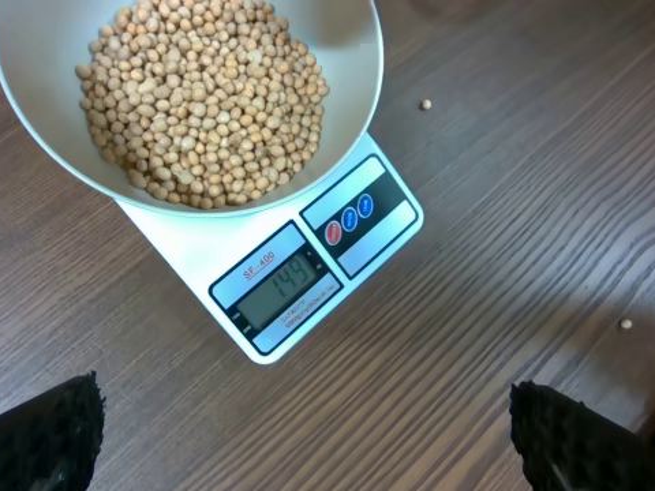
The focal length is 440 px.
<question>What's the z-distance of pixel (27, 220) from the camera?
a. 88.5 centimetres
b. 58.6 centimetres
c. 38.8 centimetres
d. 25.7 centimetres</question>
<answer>d.</answer>
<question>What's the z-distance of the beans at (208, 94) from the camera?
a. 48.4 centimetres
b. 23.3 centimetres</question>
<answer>b.</answer>
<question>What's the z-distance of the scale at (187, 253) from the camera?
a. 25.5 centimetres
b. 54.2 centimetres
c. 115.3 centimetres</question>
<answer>a.</answer>
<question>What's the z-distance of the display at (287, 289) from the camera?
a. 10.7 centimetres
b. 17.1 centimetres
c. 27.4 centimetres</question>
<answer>c.</answer>
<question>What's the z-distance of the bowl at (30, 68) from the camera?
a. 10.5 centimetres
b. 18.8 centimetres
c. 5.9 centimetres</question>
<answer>b.</answer>
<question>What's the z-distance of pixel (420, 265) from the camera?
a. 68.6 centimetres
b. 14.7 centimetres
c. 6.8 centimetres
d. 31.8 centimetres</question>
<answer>d.</answer>
